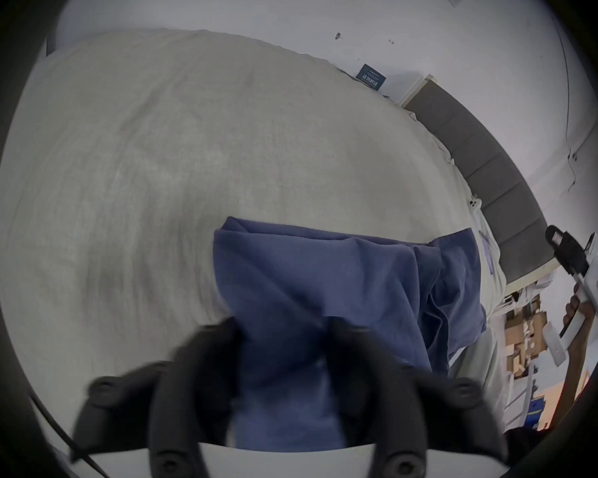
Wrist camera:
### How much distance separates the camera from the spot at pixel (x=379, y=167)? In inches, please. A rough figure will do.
11

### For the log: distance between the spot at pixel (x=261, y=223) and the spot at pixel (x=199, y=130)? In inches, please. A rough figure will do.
5

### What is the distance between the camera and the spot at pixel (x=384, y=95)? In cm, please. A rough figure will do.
88

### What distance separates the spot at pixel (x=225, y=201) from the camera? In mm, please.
134

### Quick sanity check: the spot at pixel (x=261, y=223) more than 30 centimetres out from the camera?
nope

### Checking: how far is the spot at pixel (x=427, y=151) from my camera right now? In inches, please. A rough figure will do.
21

